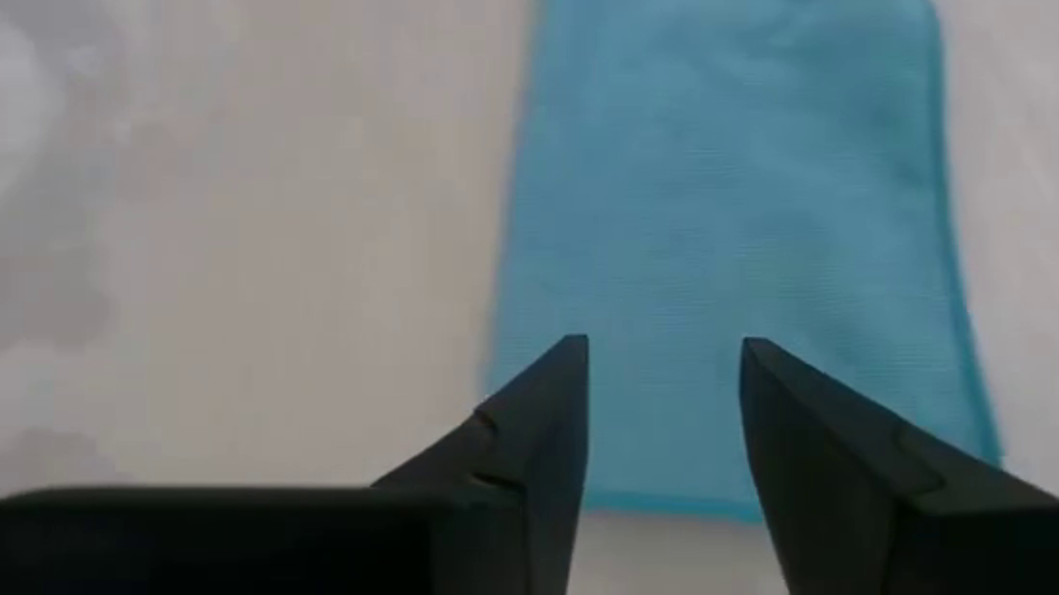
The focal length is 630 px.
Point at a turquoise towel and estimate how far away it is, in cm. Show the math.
Pixel: (730, 199)
Endpoints: (513, 210), (946, 210)
Apparent size = 946 - 513 = 433 px
Physical size ≈ 14.5 cm
Distance from the camera = focal length × physical size / apparent size = 630 × 14.5 / 433 = 21.1 cm
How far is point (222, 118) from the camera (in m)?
0.246
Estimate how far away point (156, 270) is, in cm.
22.8
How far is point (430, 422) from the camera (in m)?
0.200
